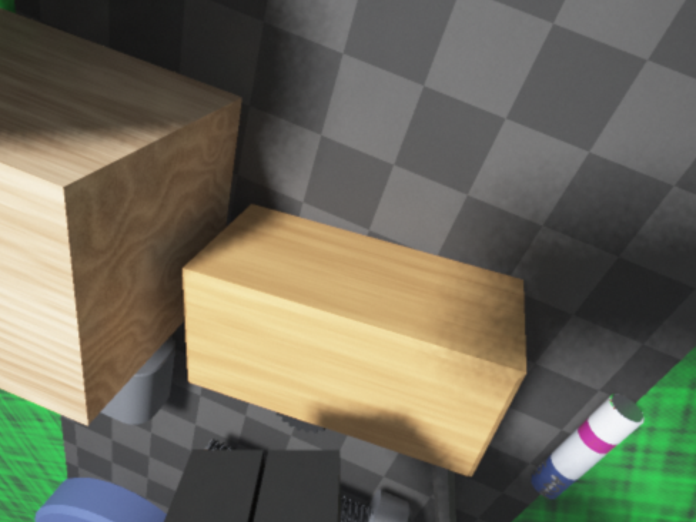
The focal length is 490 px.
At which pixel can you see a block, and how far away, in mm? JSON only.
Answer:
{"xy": [357, 335], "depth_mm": 106}

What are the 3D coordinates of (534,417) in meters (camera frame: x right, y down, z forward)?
(0.061, 0.051, 0.156)

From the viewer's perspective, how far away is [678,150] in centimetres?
10.8

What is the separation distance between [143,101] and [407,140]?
0.203 feet

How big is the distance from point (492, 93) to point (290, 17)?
0.164 feet

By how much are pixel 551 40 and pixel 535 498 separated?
0.15 m

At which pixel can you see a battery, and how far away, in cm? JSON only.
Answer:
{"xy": [586, 445], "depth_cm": 14.4}

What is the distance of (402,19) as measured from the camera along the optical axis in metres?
0.11

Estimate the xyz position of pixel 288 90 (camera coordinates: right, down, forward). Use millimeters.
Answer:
(-15, -43, 126)

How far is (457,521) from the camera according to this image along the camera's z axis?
0.636 feet

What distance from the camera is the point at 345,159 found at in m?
0.13

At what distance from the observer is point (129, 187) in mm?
95

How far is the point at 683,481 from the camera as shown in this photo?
0.15m

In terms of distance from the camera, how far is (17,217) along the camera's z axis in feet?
0.27

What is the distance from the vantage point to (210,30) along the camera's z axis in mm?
124
